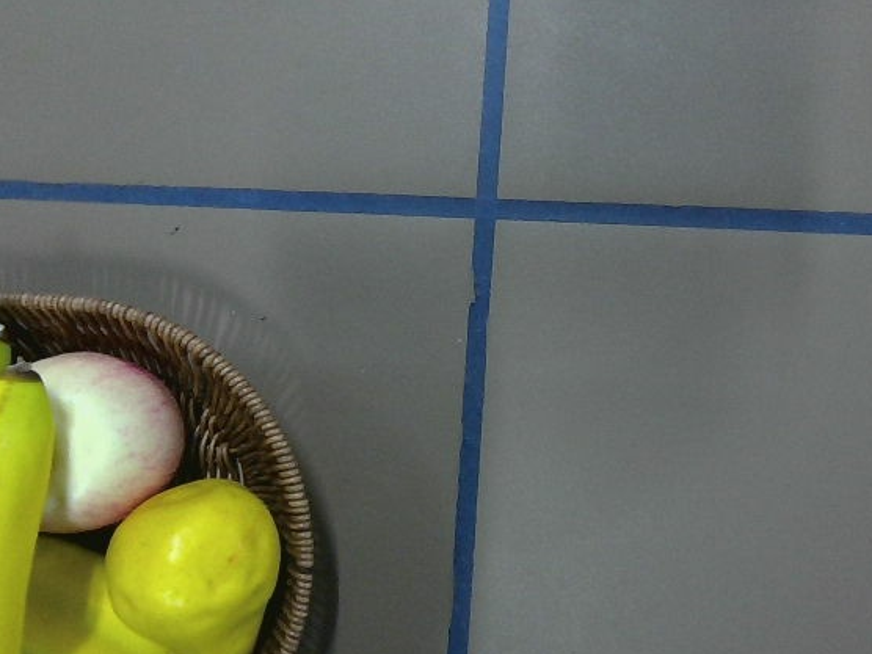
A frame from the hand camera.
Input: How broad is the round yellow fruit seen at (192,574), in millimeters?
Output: 71 mm
